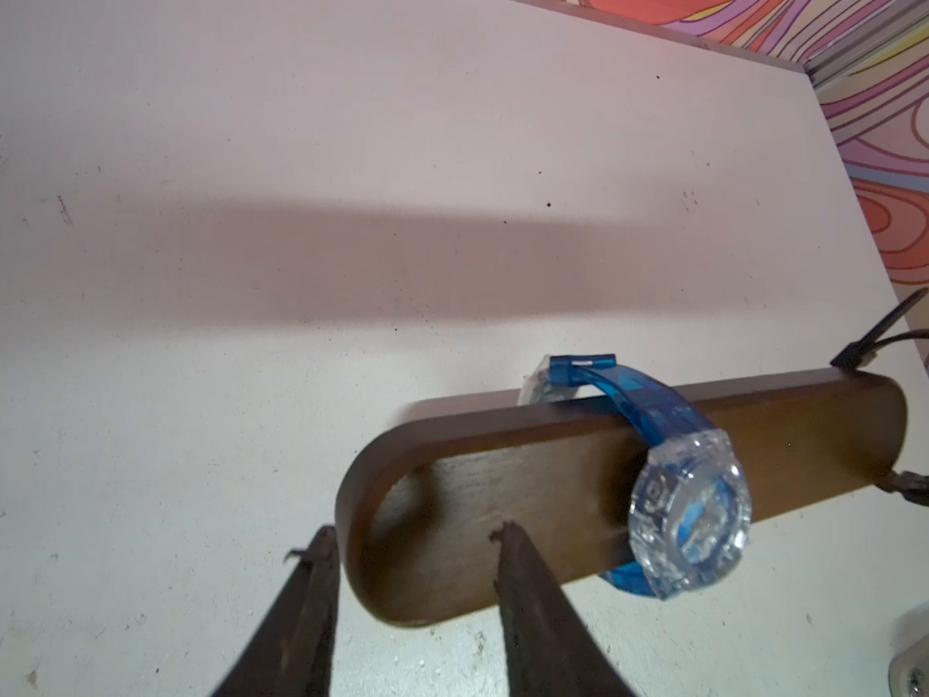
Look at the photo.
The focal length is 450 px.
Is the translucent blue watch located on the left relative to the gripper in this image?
No
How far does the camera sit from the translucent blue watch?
11.4 cm
